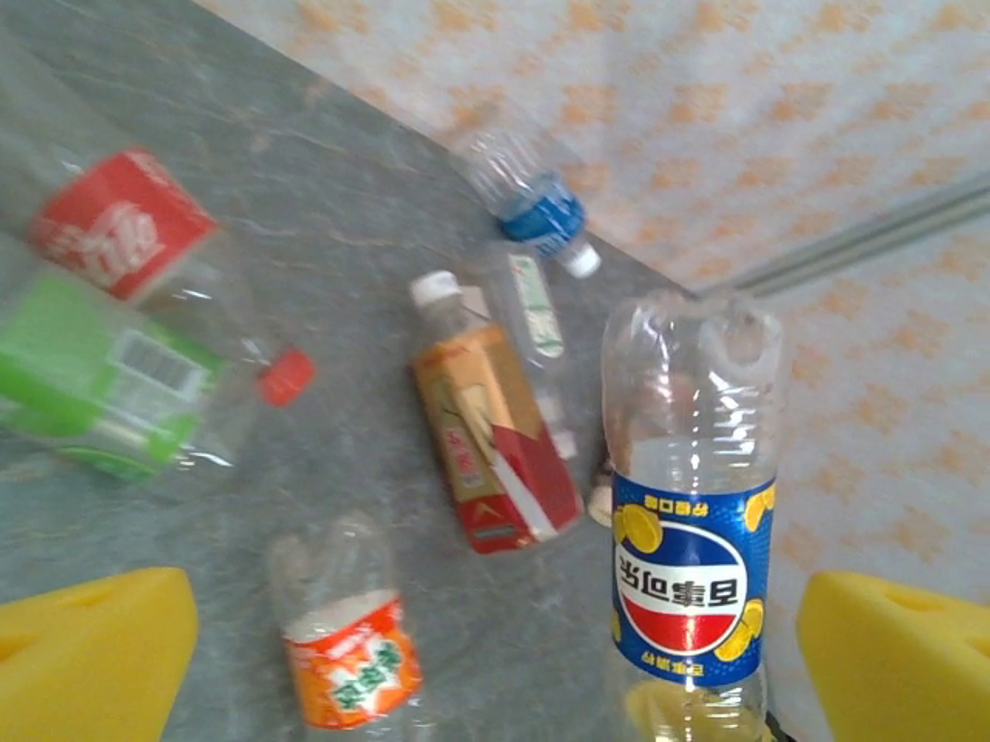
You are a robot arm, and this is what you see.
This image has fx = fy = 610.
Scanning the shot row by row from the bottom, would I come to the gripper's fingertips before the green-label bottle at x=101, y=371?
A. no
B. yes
B. yes
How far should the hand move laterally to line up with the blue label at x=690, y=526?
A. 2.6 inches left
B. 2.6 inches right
B. 2.6 inches right
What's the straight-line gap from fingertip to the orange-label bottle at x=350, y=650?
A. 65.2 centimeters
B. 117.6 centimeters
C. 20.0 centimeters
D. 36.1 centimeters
C. 20.0 centimeters
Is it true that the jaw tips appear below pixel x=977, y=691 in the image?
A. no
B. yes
A. no
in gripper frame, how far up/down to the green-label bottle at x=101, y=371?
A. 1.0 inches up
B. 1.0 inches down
B. 1.0 inches down
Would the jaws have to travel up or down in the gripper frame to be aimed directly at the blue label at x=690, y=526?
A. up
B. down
B. down
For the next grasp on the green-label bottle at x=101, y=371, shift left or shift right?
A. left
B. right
A. left
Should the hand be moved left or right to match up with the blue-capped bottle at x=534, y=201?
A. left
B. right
B. right
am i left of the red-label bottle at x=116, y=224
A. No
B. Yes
A. No
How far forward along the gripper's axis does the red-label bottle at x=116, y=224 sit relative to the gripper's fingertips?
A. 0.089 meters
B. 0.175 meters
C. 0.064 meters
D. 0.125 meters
B. 0.175 meters
